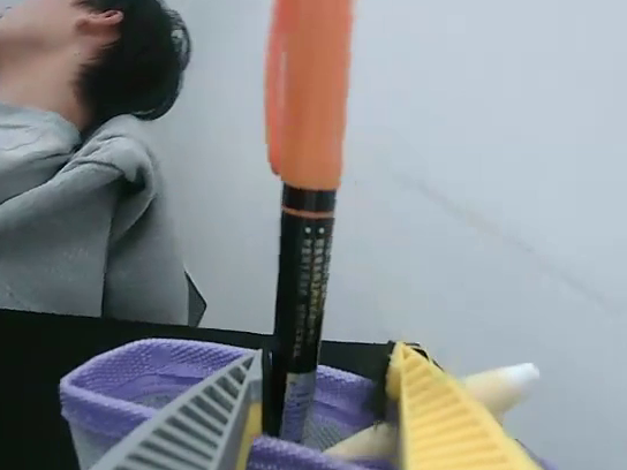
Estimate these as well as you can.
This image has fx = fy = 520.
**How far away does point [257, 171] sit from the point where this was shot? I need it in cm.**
125.9 centimetres

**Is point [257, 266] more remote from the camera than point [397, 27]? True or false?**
true

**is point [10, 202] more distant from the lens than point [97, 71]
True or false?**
false

